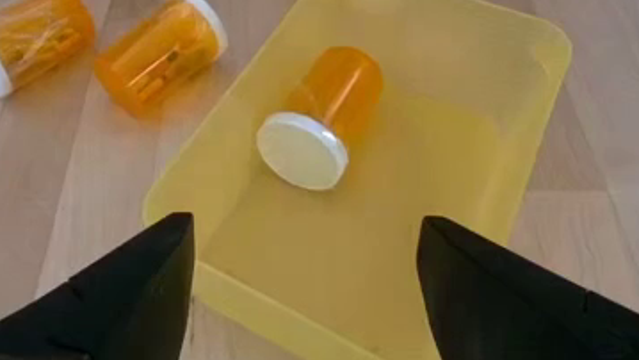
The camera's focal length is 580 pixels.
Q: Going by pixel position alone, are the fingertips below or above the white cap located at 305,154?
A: below
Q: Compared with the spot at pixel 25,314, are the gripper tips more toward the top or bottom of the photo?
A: top
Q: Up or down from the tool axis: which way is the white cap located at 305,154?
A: down
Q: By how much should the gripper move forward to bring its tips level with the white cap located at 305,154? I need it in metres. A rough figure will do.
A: 0.16 metres
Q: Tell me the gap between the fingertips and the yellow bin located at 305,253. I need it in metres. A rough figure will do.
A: 0.17 metres
